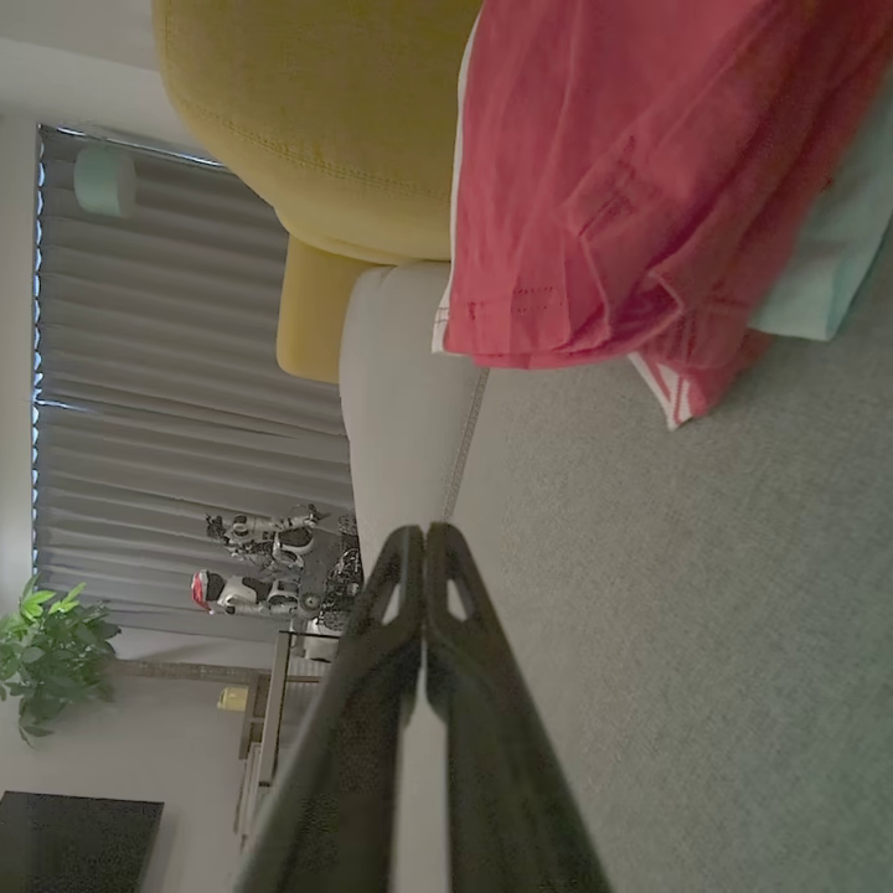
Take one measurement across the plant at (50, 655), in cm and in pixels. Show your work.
True size ≈ 64.2 cm
Opposite edges: (16, 612), (87, 701)
Apparent size = √((87 - 16)² + (701 - 612)²) = 114 px
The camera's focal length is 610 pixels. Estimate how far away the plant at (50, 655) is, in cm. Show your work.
Depth = focal length · true size / apparent size = 610 · 64.2 / 114 = 343.5 cm
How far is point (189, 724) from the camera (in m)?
3.46
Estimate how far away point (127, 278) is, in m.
3.51
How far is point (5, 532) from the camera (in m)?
3.87
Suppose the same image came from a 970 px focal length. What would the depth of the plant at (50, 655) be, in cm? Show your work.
Depth = focal length · true size / apparent size = 970 · 64.2 / 114 = 546.3 cm
